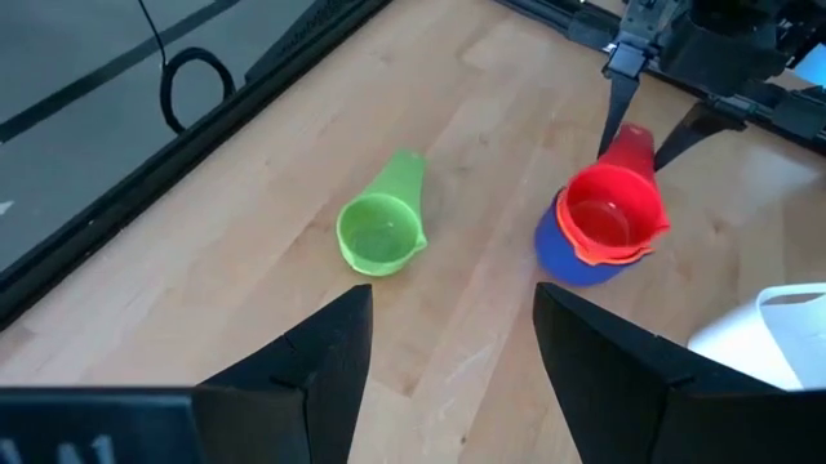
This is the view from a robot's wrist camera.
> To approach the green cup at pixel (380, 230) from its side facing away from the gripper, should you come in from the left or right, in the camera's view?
left
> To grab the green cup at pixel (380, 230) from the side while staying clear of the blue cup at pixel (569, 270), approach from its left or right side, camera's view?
left
